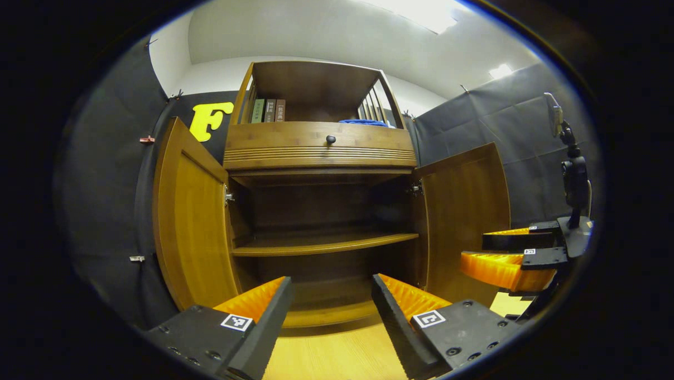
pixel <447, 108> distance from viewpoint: 41.2 inches
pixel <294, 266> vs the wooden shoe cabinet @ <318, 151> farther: pixel <294, 266>
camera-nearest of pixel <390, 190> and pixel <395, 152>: pixel <395, 152>
